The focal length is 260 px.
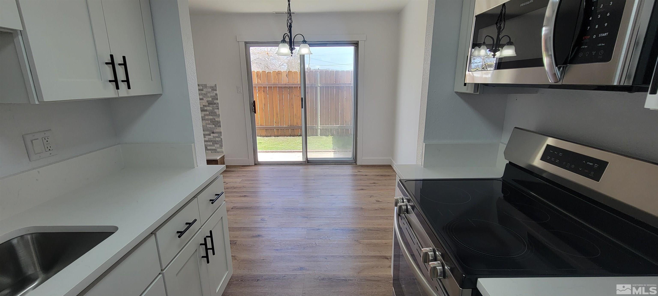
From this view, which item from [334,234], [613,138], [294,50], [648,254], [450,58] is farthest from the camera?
[294,50]

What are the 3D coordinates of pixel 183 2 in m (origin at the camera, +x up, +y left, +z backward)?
(0.88, 0.87, -1.59)

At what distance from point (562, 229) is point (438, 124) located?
2.74 feet

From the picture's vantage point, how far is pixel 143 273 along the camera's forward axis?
992mm

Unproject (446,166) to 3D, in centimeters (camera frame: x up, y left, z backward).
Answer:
(-12, -75, -169)

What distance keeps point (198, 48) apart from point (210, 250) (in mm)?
3545

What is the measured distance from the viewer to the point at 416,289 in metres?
1.07

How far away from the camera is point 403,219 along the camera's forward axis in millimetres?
1272

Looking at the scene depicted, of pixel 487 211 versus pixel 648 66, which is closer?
pixel 648 66

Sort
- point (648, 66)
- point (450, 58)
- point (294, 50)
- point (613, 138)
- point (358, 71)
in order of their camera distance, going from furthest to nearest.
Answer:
1. point (358, 71)
2. point (294, 50)
3. point (450, 58)
4. point (613, 138)
5. point (648, 66)

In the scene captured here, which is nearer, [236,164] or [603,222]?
[603,222]

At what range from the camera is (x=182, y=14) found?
5.21 ft

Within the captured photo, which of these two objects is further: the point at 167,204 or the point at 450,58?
the point at 450,58

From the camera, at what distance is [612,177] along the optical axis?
88 cm

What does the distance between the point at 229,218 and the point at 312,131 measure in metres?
2.17

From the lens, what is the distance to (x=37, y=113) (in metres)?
1.24

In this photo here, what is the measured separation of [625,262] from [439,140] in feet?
3.23

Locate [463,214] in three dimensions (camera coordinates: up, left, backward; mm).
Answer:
(-267, -542, -1070)

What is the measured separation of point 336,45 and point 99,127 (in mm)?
3303

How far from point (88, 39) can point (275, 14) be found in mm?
3118

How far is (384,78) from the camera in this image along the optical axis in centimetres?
413

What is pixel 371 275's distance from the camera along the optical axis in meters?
1.97

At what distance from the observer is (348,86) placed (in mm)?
4336
